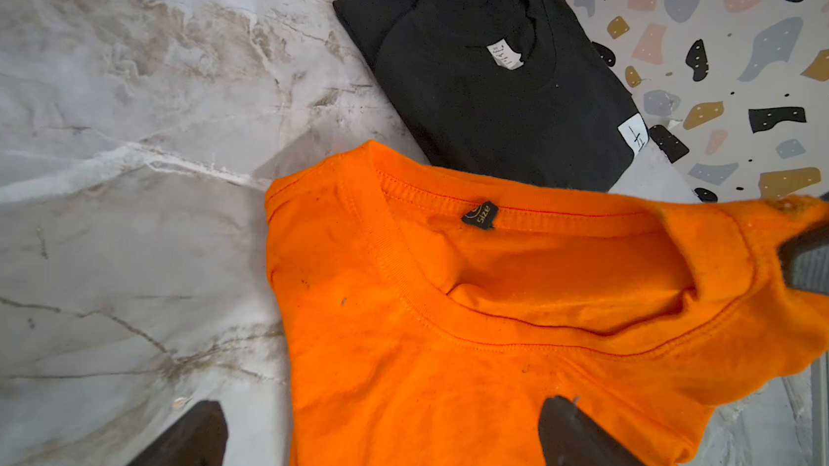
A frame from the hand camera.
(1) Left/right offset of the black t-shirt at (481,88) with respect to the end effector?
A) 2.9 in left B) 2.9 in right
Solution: B
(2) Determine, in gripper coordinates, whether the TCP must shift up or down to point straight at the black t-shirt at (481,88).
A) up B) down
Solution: A
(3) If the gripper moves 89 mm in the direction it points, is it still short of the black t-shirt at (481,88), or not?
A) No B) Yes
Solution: B
